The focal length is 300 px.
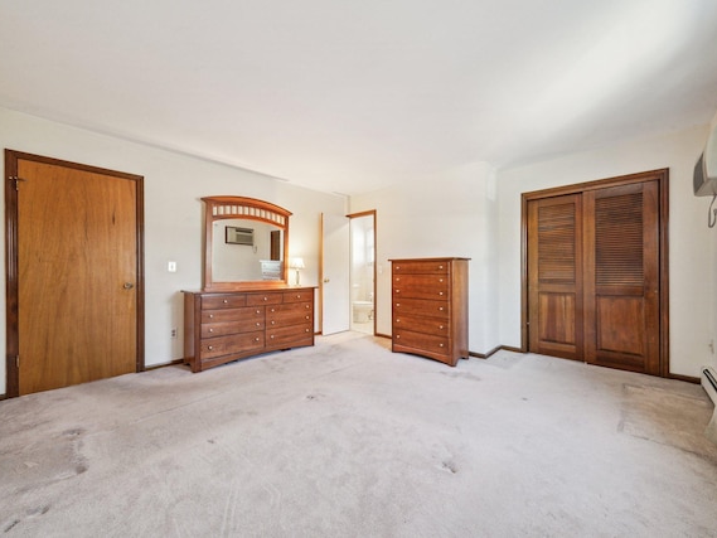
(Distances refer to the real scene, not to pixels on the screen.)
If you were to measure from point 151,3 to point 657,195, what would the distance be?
4.36m

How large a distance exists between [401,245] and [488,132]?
2.04 meters

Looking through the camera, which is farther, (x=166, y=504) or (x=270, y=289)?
(x=270, y=289)

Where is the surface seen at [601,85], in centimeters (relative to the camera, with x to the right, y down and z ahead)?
(177, -134, 212)

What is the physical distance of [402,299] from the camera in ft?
13.0

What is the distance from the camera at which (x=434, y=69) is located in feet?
6.66

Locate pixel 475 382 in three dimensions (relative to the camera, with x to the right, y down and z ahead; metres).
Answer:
(1.16, 1.11, 2.91)

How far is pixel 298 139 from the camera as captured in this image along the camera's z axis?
3112mm

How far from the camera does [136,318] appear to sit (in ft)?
10.9

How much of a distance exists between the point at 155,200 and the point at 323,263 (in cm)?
238

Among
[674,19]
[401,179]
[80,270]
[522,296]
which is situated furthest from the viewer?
[401,179]

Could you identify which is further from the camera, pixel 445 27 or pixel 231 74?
pixel 231 74

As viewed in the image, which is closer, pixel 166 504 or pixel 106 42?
pixel 166 504

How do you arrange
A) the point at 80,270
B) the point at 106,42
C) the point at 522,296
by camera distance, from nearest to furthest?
1. the point at 106,42
2. the point at 80,270
3. the point at 522,296

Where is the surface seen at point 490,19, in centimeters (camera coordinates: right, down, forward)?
(72, -135, 161)

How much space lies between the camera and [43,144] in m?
2.87

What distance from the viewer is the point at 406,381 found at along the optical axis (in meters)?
2.97

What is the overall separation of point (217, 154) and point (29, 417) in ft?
9.30

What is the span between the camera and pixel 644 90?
218 cm

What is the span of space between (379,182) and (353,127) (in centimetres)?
179

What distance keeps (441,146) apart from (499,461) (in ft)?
9.60

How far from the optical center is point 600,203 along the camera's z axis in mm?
3278

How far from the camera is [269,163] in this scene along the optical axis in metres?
3.83
